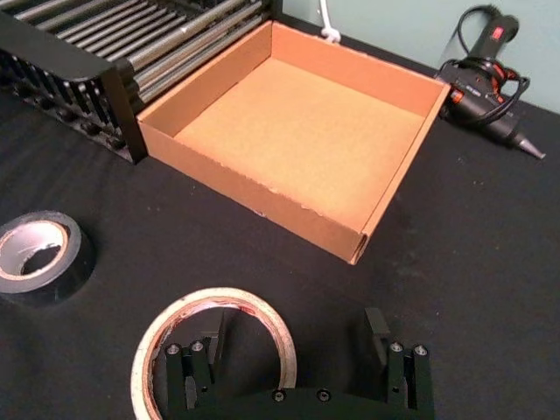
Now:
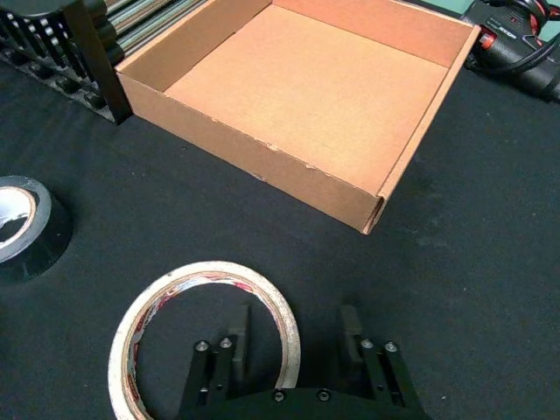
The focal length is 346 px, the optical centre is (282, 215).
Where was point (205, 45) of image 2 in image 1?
[212, 94]
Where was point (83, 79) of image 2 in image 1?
[106, 124]
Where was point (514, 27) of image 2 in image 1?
[479, 85]
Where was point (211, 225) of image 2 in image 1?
[218, 255]
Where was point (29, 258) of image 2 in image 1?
[60, 284]
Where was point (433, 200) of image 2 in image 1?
[411, 235]
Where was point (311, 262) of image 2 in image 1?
[305, 288]
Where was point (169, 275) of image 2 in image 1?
[182, 299]
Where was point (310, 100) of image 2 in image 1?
[304, 144]
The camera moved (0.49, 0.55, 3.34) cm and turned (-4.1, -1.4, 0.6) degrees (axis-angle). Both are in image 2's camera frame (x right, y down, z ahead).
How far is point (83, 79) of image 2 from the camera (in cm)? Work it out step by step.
Match in image 1: (106, 124)
Lens distortion: small
Corrected for the turn = (106, 124) rotated by (4.1, 1.4, -0.6) degrees = (112, 100)
Disparity in x = 112 − 83 = 29 px
Pixels from centre = 112 − 282 = -170 px
Depth = (focal length × move right − pixels from centre × move ahead) / disparity = (346 × 0.49 − (-170) × 3.34) / 29 = (169.54 − (-567.8)) / 29 = 737.34 / 29 = 25.4 cm
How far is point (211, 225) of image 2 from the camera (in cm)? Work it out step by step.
Match in image 1: (218, 255)
Lens distortion: small
Corrected for the turn = (218, 255) rotated by (4.1, 1.4, -0.6) degrees = (227, 231)
Disparity in x = 227 − 211 = 16 px
Pixels from centre = 227 − 282 = -55 px
Depth = (focal length × move right − pixels from centre × move ahead) / disparity = (346 × 0.49 − (-55) × 3.34) / 16 = (169.54 − (-183.7)) / 16 = 353.24 / 16 = 22.1 cm
